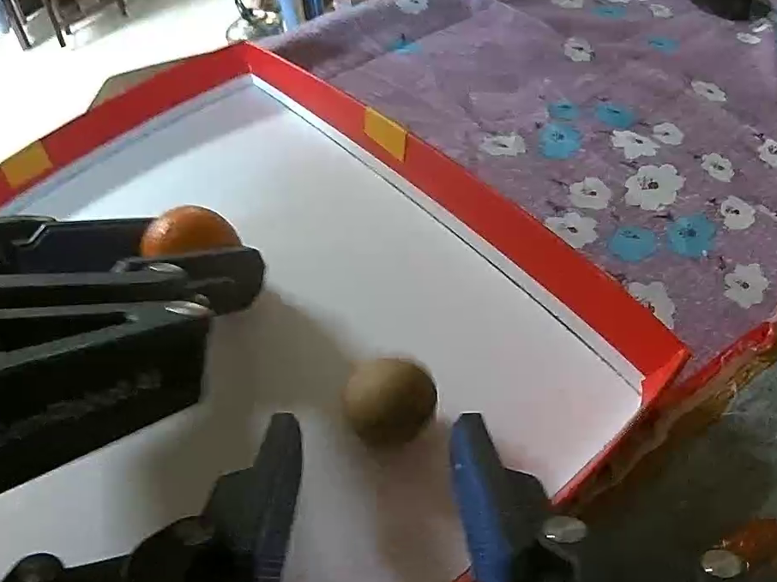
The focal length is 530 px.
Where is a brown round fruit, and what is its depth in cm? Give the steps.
Position in the image: (388, 393)
Endpoints: (342, 401), (436, 401)
Apparent size = 436 - 342 = 94 px
Physical size ≈ 2.4 cm
Depth = focal length * physical size / apparent size = 530 * 2.4 / 94 = 13.5 cm
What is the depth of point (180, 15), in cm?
224.8
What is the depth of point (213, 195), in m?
0.214
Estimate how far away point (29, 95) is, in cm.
201.6
